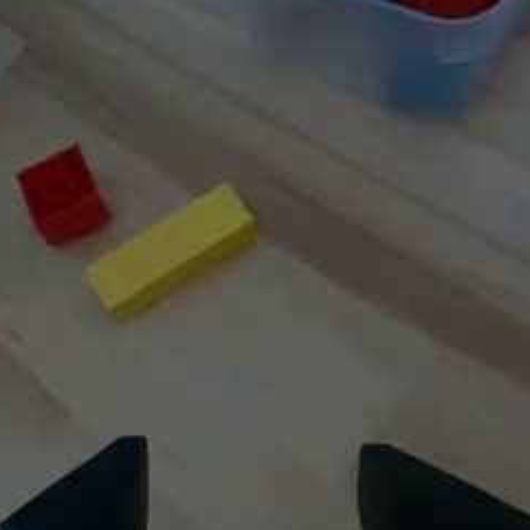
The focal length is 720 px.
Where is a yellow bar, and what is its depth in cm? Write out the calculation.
Pixel: (203, 232)
Edges: (99, 298), (245, 208)
Span in pixels = √((245 - 99)² + (298 - 208)²) = 172 px
Physical span ≈ 7.3 cm
Depth = focal length · physical span / span in pixels = 720 · 7.3 / 172 = 30.6 cm
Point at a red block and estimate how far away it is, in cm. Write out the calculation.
Pixel: (67, 205)
Edges: (45, 162), (80, 235)
Span in pixels = √((80 - 45)² + (235 - 162)²) = 81 px
Physical span ≈ 3.6 cm
Depth = focal length · physical span / span in pixels = 720 · 3.6 / 81 = 32.0 cm
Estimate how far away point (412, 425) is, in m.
0.270
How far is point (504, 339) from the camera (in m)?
0.274
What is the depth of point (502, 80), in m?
0.313
